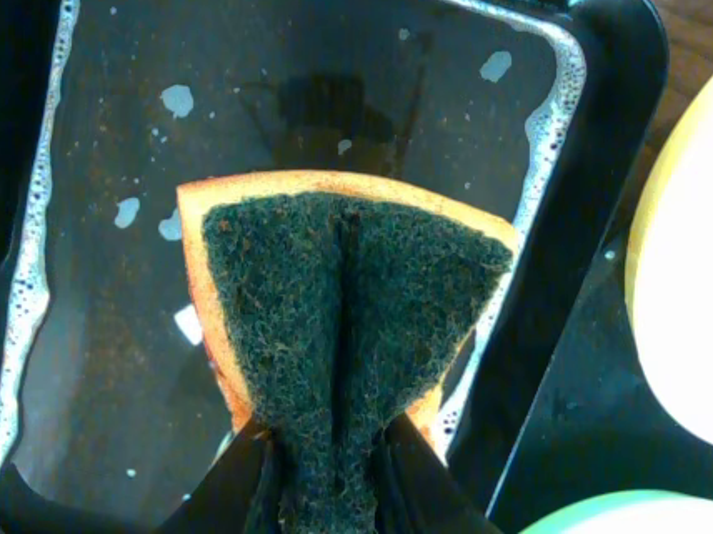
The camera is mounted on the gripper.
[INFO] Up/down to aim the jaws at the sponge (camera frame): up
